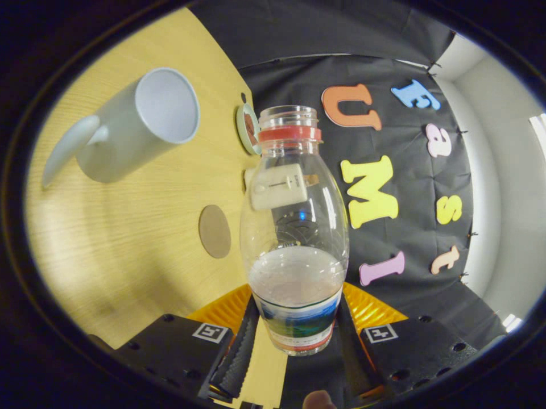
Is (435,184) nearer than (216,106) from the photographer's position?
No

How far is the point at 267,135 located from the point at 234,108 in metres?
0.667

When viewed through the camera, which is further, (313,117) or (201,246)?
(201,246)

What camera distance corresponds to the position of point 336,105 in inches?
30.94

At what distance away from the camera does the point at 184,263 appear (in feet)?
0.860

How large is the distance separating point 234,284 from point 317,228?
353 millimetres

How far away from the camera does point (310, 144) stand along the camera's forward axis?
0.090 metres

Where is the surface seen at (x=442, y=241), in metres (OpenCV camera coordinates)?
(1.058, 0.258, 0.789)

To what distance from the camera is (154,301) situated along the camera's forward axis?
0.174 meters

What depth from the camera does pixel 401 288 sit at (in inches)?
31.89

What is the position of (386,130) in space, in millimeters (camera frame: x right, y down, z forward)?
(582, -465, 782)

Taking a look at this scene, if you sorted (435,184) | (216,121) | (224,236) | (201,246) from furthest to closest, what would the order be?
1. (435,184)
2. (216,121)
3. (224,236)
4. (201,246)

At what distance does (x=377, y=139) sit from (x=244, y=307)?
3.245 feet

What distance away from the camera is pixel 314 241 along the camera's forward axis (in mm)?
85

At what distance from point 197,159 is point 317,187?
1.146 feet

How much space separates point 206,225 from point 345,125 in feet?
2.682

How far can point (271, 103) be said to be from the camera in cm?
80.6

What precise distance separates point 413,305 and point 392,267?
0.409 metres

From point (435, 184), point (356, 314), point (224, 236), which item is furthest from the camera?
point (435, 184)

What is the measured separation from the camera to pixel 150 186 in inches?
9.17

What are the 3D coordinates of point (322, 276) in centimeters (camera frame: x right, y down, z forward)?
(2.5, 4.2, 8.6)

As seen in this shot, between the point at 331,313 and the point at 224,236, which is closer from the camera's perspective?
the point at 331,313

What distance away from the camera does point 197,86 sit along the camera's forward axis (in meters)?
0.380
